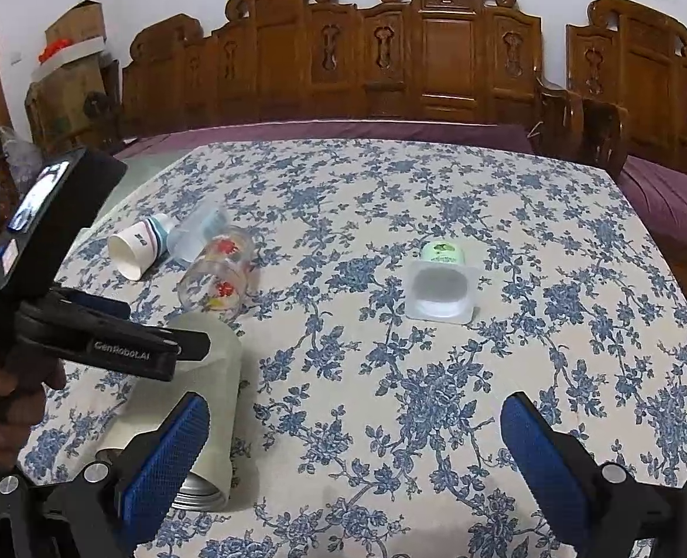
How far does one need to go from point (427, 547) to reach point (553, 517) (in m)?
0.154

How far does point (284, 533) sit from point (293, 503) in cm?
2.3

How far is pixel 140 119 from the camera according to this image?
169.3cm

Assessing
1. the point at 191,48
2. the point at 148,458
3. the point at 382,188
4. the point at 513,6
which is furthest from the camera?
the point at 191,48

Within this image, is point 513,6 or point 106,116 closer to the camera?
point 513,6

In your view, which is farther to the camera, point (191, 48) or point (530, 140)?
point (191, 48)

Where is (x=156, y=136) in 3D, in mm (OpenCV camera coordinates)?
(-988, -760, 1621)

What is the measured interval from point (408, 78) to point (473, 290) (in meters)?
1.206

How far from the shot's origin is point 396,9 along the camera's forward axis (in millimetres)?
1094

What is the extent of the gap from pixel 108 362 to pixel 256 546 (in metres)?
0.154

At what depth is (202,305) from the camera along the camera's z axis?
1.228ft

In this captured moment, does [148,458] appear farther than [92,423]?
No

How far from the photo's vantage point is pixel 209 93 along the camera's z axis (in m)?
1.504

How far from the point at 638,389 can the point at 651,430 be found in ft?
0.142

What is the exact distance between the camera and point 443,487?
0.209m

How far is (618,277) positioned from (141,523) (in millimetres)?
484

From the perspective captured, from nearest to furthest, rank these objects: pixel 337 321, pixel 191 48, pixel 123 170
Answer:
pixel 123 170 < pixel 337 321 < pixel 191 48

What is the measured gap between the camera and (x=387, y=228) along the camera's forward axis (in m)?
0.459

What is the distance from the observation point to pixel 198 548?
18.2 centimetres

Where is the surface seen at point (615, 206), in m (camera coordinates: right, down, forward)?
(0.460, -0.130, 0.479)

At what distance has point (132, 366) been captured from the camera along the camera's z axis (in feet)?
0.489

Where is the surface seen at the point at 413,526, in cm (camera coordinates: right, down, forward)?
(4.4, 15.9, 19.0)

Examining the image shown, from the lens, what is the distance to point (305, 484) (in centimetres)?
22.1
